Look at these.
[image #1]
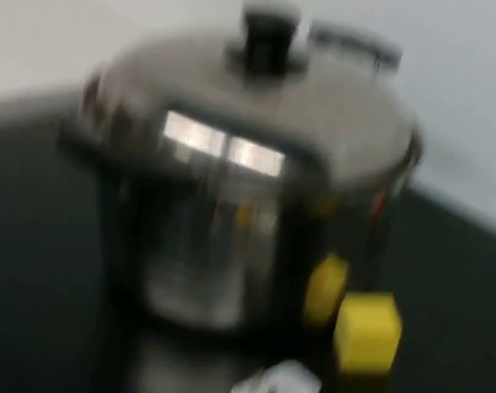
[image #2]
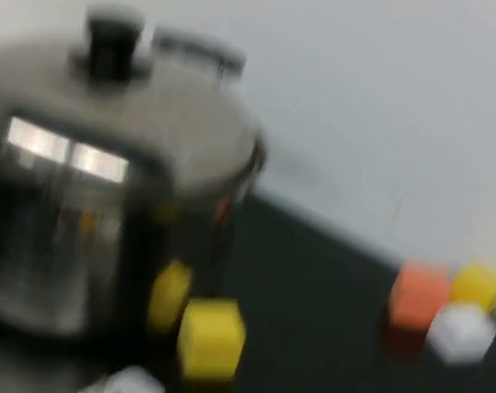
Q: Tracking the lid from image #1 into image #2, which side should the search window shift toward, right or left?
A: left
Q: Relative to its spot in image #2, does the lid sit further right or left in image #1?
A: right
